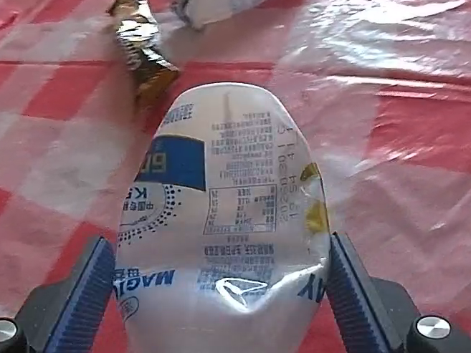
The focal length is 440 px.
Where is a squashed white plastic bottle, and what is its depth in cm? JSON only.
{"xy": [227, 232], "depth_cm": 11.5}
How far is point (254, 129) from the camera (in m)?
0.13
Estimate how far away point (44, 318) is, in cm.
8.0
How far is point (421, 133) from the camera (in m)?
0.17
